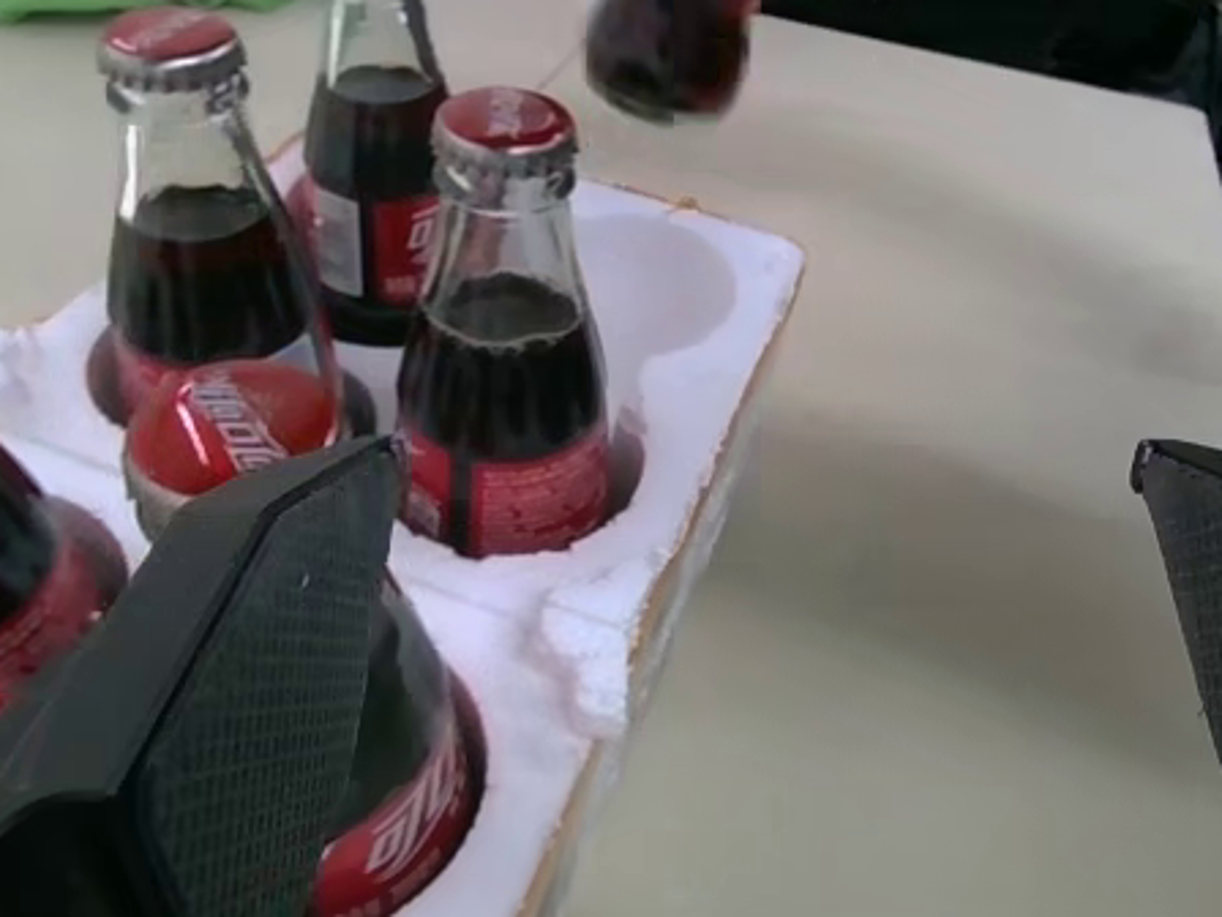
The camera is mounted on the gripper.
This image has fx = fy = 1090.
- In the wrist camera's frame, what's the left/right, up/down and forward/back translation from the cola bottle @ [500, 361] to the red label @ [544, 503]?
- 0.007 metres to the right, then 0.032 metres down, then 0.016 metres forward
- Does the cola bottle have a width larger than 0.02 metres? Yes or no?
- yes
